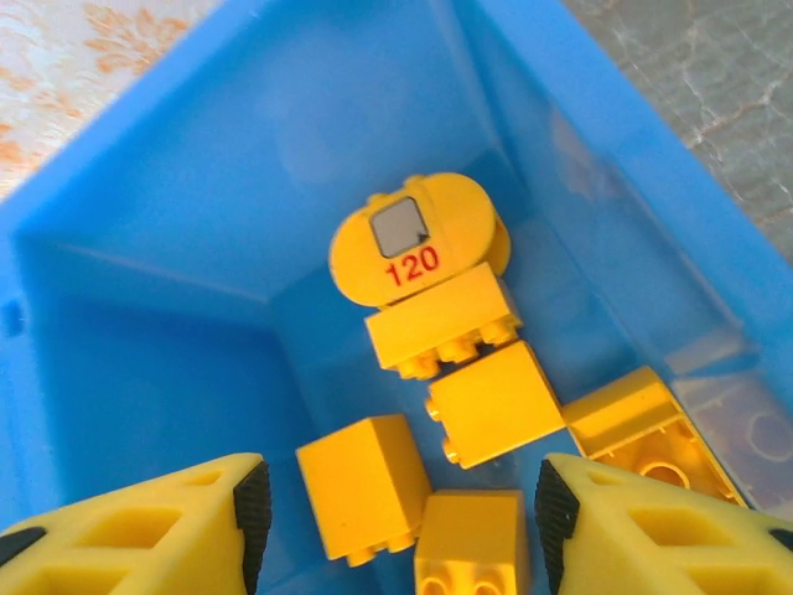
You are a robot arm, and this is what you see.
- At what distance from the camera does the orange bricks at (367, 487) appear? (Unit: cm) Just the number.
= 16.0
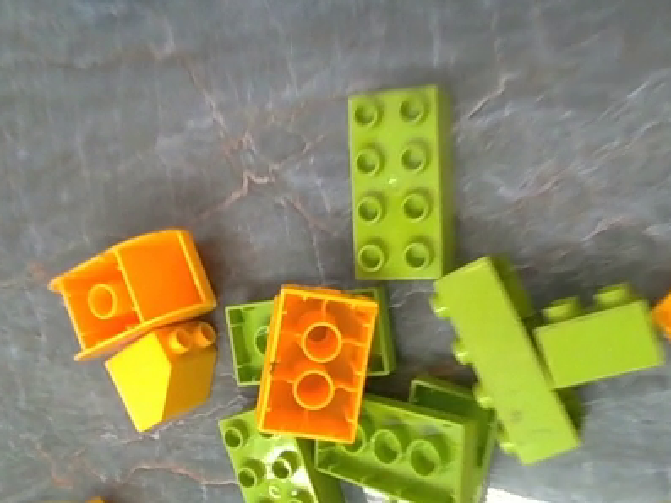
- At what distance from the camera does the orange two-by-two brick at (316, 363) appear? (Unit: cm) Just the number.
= 21.8
